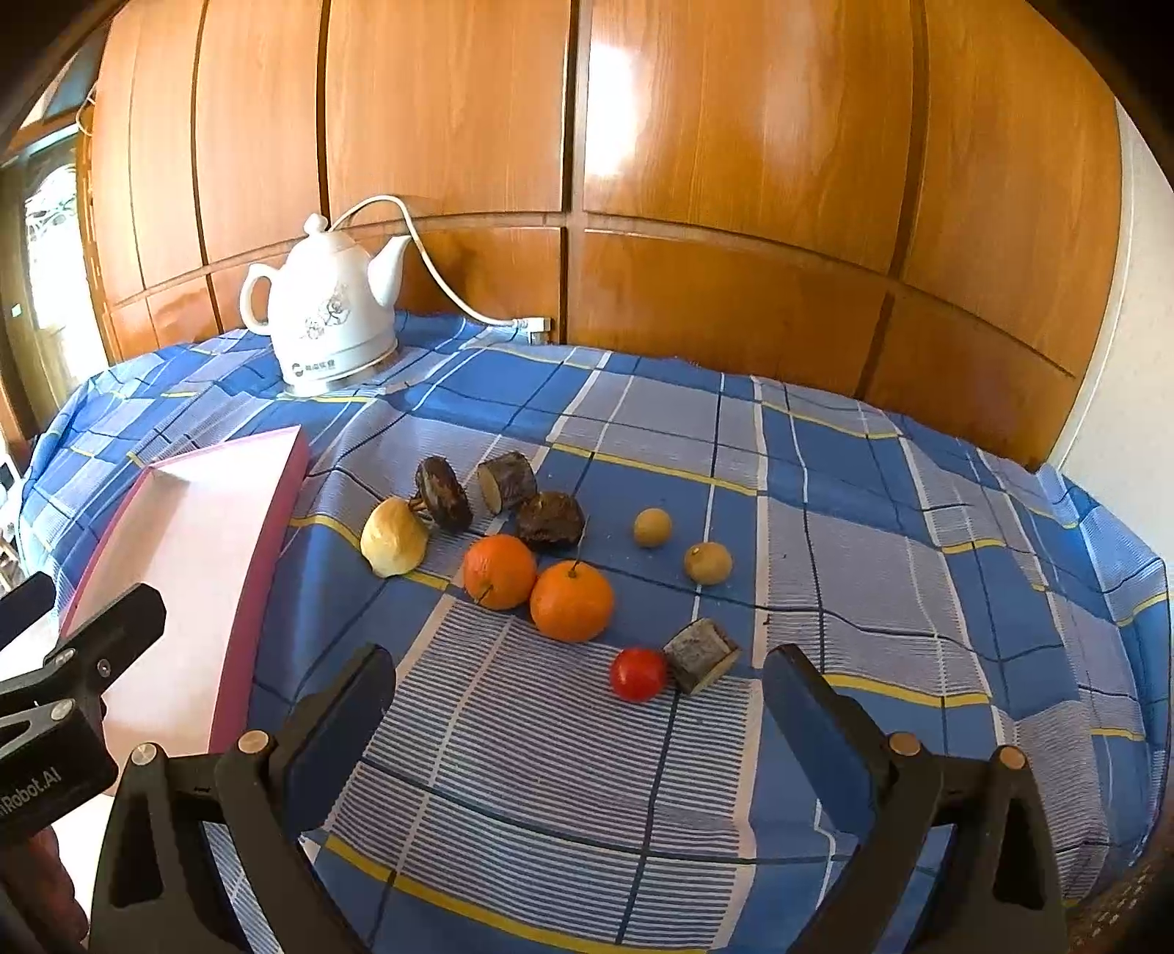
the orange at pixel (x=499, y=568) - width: 4 centimetres
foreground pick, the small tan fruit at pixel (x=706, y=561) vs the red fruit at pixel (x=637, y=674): the red fruit
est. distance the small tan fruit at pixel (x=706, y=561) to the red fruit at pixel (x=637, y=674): 9 centimetres
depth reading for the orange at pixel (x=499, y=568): 23 centimetres
